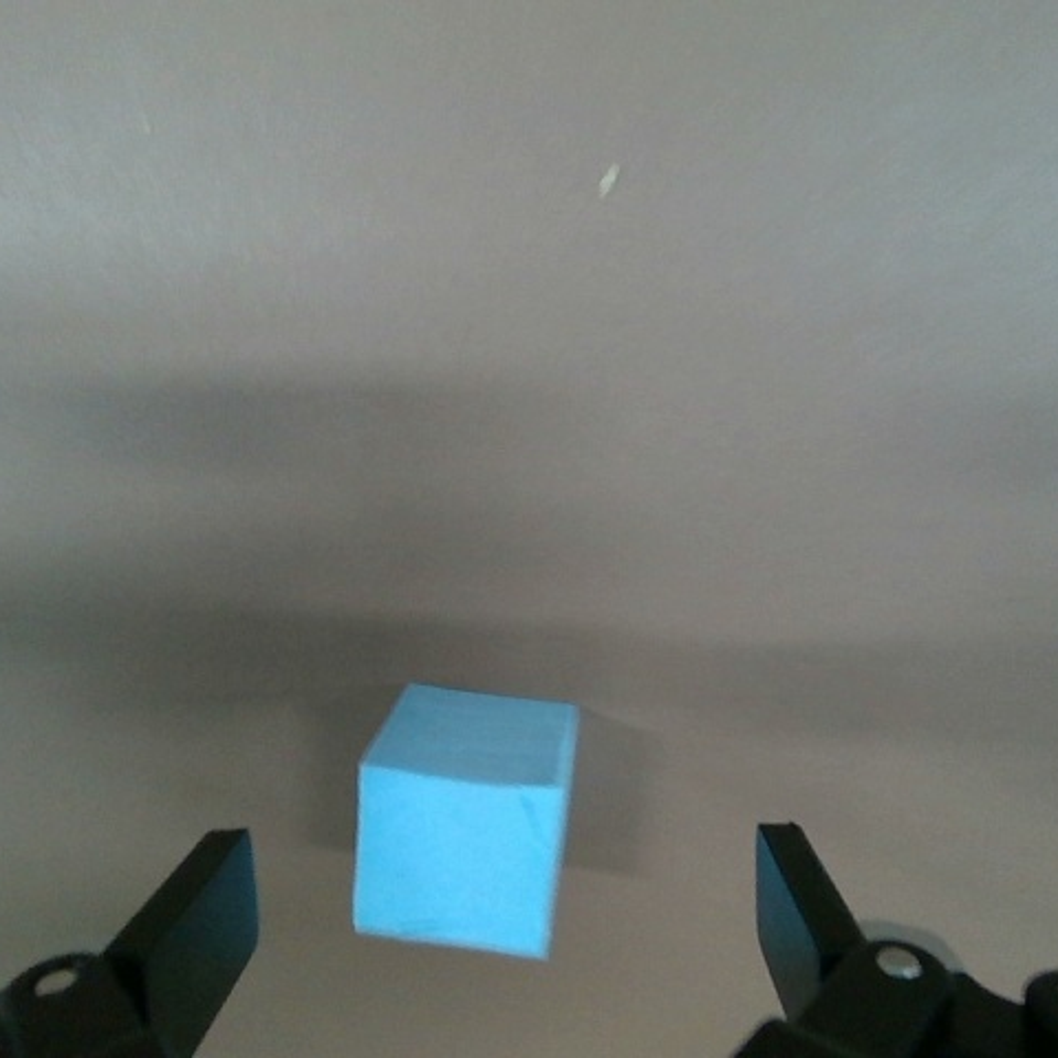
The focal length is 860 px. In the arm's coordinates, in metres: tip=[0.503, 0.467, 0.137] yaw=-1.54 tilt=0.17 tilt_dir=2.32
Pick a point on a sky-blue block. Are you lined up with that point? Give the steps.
Sky-blue block: pixel (466, 772)
Spot straight below the gripper: (578, 618)
Offset right in the picture ≈ -0.026 m
Offset up in the picture ≈ -0.025 m
Picture right, in the arm's axes = (cos(yaw), sin(yaw)) = (cos(-1.54), sin(-1.54)) = (0.031, -1.000)
Picture up, in the arm's axes = (-sin(yaw), cos(yaw)) = (1.000, 0.031)
Move = offset right × picture right + offset up × picture up = -0.026 × (0.031, -1.000) + (-0.025) × (1.000, 0.031) = (-0.026, 0.025) m
Goal = tip + move = (0.503, 0.467) + (-0.026, 0.025) = (0.477, 0.492) m
Distance to move = √((-0.026)² + 0.025²) = 0.036 m
Lined up (within 0.02 m)? 0.036 ≥ 0.02, so no
